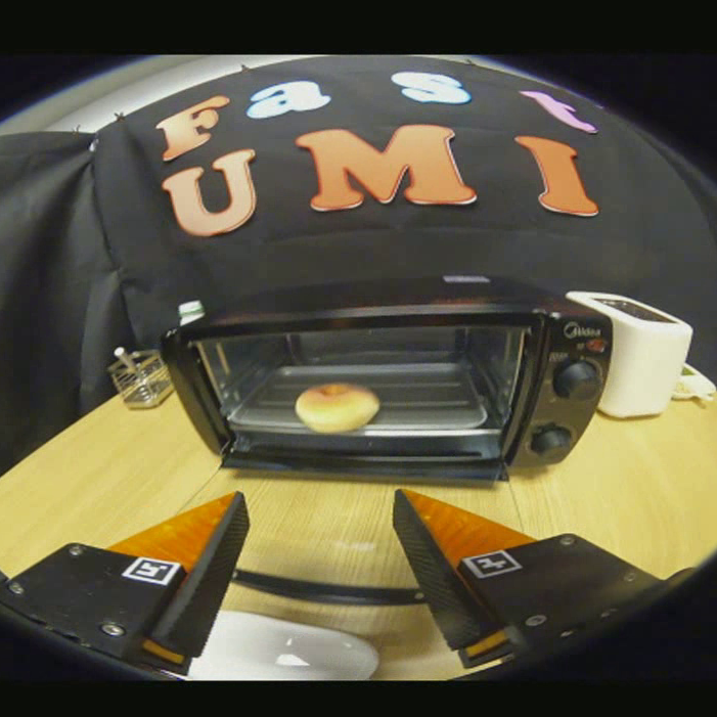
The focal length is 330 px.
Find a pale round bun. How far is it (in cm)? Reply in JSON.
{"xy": [337, 407], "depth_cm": 29.4}
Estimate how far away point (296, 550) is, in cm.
25.3
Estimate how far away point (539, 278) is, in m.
0.592
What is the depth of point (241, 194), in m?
0.687
